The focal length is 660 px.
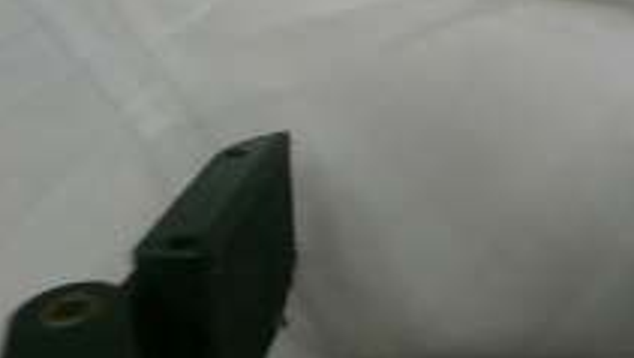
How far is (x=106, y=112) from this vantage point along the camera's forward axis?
150 millimetres

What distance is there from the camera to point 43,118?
15.5 cm

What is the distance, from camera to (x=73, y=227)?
0.13 m

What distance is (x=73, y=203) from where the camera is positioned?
0.452 ft

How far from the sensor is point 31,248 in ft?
0.44

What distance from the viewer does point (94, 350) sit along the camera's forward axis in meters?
0.06
